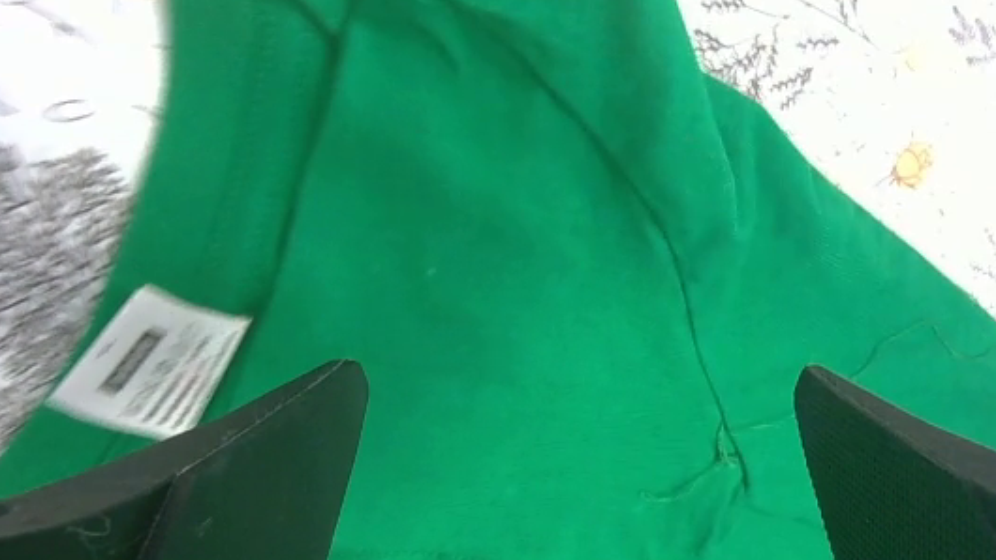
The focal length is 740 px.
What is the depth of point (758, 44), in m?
0.213
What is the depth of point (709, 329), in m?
0.234
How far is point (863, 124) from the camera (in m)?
0.243
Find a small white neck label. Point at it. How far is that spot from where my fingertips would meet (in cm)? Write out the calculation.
Where the fingertips would meet: at (574, 380), depth ~ 14.9 cm
Small white neck label: at (147, 378), depth ~ 15.9 cm
Forward = object depth - fingertip depth = 15.9 - 14.9 = 1.0 cm
Right of the fingertips ~ -9.3 cm
Down from the fingertips ~ 0.1 cm
Distance = sqrt(forward**2 + right**2 + down**2) = sqrt(1.0**2 + (-9.3)**2 + 0.1**2) = 9.4 cm
